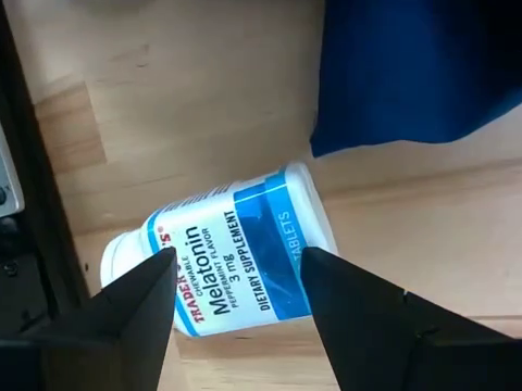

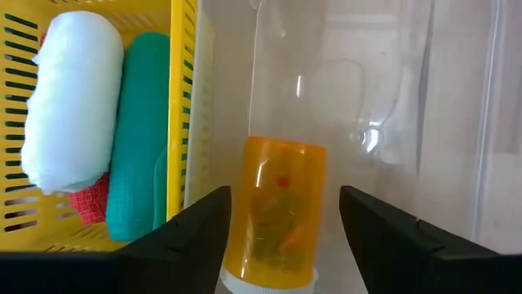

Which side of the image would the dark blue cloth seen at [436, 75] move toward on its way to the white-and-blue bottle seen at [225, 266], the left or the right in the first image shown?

left

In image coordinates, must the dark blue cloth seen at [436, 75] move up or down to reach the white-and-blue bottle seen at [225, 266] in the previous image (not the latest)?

down

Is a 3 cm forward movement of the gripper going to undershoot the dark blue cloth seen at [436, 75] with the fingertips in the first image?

No.

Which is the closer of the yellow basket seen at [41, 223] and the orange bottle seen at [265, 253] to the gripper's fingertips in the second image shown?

orange bottle

